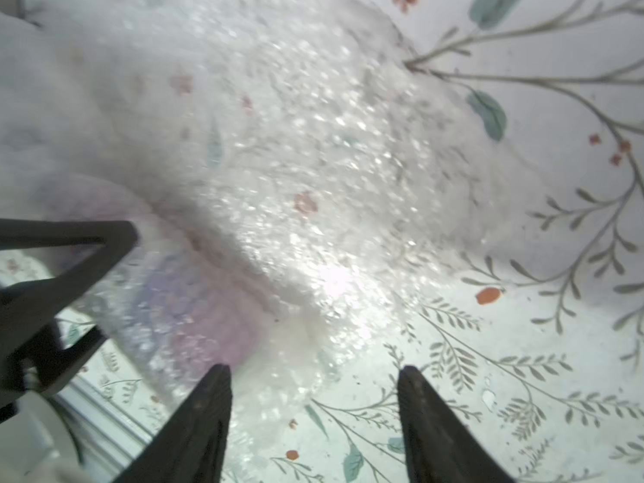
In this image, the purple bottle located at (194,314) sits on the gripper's left.
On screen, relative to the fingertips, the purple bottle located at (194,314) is higher.
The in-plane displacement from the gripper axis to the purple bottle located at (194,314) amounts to 6.4 cm left and 2.1 cm down.
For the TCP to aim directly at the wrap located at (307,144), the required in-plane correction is 0.5 cm left and 5.1 cm up.
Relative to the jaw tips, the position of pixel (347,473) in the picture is lower.
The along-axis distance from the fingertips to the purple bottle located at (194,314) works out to 5.1 cm.
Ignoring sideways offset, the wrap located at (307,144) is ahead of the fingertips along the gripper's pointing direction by 9.5 cm.
